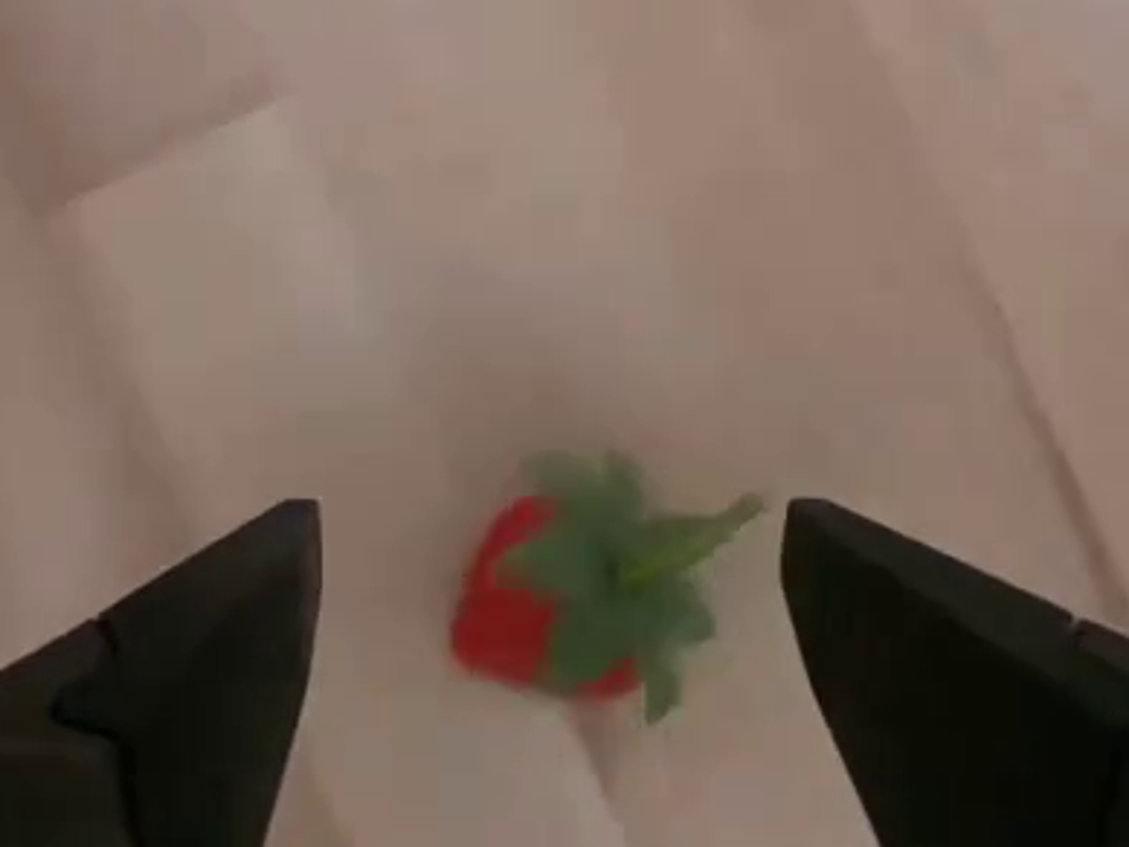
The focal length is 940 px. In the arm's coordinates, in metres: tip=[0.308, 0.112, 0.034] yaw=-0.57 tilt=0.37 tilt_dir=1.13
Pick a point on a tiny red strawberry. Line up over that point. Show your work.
Tiny red strawberry: at (579, 607)
Where the gripper would land: (555, 483)
Offset right in the image ≈ 0.004 m
Offset up in the image ≈ -0.019 m
Image right, in the arm's axes = (cos(yaw), sin(yaw)) = (cos(-0.57), sin(-0.57)) = (0.842, -0.540)
Image up, in the arm's axes = (-sin(yaw), cos(yaw)) = (0.540, 0.842)
Move = offset right × image right + offset up × image up = 0.004 × (0.842, -0.540) + (-0.019) × (0.540, 0.842) = (-0.007, -0.018) m
New position = tip + move = (0.308, 0.112) + (-0.007, -0.018) = (0.301, 0.094) m
Distance to move = √((-0.007)² + (-0.018)²) = 0.019 m
Lined up already (within 0.02 m)? 0.019 < 0.02, so yes
